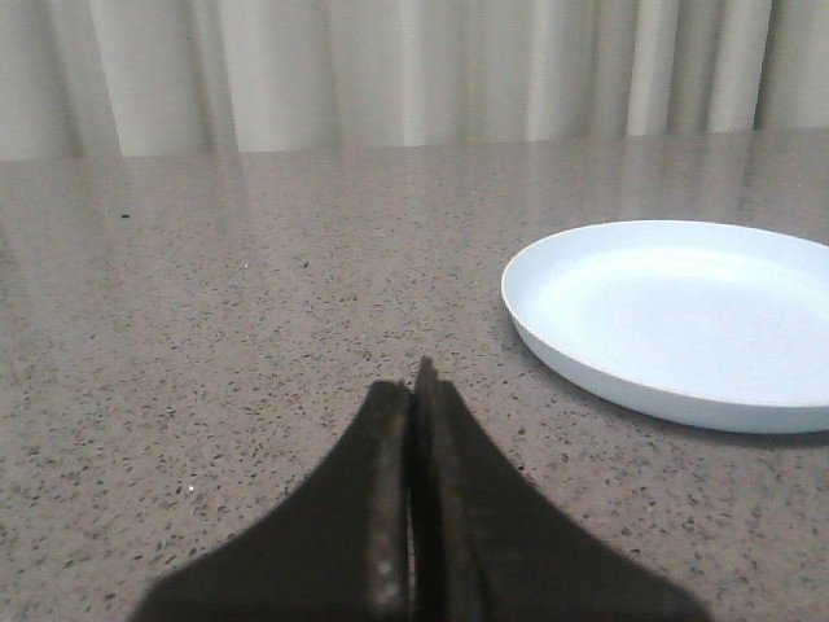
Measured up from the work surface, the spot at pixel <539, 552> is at 10.0 cm.
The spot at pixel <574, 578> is 10.1 cm above the work surface.
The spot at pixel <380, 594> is 10.4 cm above the work surface.
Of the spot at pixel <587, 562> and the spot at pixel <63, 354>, the spot at pixel <63, 354> is lower.
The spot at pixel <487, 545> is 10.0 cm above the work surface.
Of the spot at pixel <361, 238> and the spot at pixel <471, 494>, the spot at pixel <471, 494> is higher.
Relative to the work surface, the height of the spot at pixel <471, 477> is 9.6 cm.
